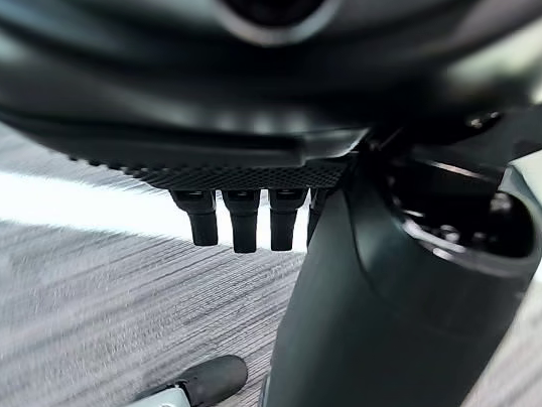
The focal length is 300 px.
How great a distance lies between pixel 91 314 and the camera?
517 millimetres

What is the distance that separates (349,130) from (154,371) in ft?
1.924

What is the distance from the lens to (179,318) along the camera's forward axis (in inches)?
21.52

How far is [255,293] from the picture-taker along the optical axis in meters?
0.590

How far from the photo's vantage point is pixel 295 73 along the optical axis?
51mm

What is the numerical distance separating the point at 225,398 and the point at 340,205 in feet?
1.789

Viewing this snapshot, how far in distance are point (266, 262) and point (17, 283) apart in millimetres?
434

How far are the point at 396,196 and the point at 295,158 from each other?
0.022m

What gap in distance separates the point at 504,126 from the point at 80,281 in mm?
622

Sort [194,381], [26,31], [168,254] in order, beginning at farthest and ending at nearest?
[168,254] → [194,381] → [26,31]

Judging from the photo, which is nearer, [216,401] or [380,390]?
[380,390]

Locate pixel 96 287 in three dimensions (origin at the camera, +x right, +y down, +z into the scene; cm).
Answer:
(-30.9, 14.9, 53.1)

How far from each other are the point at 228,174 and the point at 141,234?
54.8cm

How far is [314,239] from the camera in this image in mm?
83

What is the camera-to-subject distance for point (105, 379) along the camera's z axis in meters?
0.493

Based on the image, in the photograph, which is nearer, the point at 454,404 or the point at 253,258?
the point at 454,404

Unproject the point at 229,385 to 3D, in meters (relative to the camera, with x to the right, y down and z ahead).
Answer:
(-0.070, 0.302, 0.492)

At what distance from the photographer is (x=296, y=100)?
55 mm

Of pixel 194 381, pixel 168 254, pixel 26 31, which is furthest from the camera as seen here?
pixel 168 254

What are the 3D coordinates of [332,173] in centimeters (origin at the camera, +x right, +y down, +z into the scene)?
(1.7, -0.8, 8.3)

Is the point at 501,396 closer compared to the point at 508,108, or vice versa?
the point at 508,108

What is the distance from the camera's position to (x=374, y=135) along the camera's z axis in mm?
64

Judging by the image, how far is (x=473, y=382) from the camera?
2.39 inches
